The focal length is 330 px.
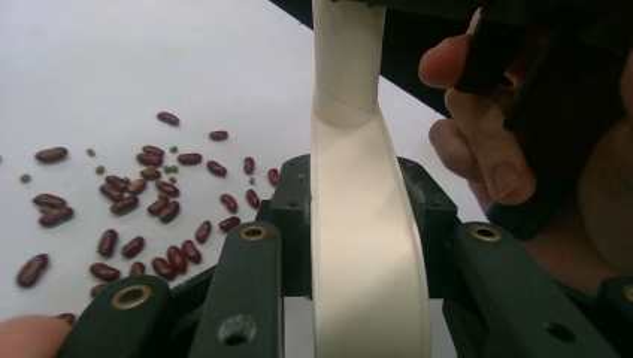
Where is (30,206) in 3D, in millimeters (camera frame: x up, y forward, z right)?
(-15, 178, -158)

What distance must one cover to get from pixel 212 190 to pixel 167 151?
4.7cm

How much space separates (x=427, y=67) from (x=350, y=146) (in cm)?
6.3

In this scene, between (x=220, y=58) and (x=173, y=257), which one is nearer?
(x=173, y=257)

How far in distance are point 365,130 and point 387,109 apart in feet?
1.093

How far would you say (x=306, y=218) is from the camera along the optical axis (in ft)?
0.259

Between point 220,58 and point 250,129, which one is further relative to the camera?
point 220,58

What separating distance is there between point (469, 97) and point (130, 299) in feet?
0.438

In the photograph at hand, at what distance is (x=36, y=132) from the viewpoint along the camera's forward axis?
211mm

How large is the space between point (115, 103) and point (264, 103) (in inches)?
5.06

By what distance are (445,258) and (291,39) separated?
435mm

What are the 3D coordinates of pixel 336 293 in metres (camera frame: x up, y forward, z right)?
(-0.022, 0.062, 0.004)

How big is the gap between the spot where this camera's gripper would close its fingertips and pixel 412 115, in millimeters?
340

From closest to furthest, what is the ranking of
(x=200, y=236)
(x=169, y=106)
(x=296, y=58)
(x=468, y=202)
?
(x=200, y=236)
(x=169, y=106)
(x=468, y=202)
(x=296, y=58)

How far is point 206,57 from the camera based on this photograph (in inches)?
13.54

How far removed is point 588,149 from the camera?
111mm

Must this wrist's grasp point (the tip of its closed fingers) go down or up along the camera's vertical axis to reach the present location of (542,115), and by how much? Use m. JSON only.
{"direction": "up", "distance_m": 0.022}

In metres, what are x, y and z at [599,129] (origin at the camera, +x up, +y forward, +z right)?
(0.016, 0.105, 0.092)

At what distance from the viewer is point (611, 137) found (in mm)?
103

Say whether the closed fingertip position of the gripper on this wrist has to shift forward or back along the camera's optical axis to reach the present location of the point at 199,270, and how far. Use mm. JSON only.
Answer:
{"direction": "forward", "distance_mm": 75}

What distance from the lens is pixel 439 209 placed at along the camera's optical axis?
78 millimetres

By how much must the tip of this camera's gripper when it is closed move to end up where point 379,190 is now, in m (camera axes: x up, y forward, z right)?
(-0.001, -0.035, 0.005)

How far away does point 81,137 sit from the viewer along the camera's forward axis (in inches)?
8.67

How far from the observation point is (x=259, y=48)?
0.400 m

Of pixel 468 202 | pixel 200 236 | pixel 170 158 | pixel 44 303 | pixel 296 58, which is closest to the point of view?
pixel 44 303

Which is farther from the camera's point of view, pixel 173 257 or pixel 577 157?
pixel 173 257

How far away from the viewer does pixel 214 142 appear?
26.2cm
